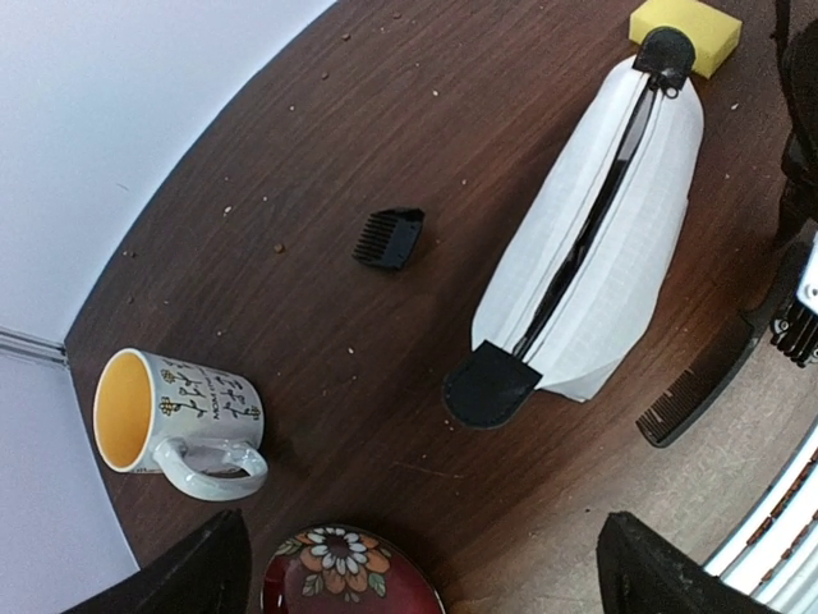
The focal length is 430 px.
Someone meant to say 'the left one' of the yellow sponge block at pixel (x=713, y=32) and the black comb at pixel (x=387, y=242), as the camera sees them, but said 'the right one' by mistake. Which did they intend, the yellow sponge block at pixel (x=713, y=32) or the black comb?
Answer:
the black comb
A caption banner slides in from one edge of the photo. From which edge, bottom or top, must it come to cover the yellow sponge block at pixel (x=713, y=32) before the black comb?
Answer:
top
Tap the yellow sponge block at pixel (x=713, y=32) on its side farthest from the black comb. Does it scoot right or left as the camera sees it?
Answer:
left
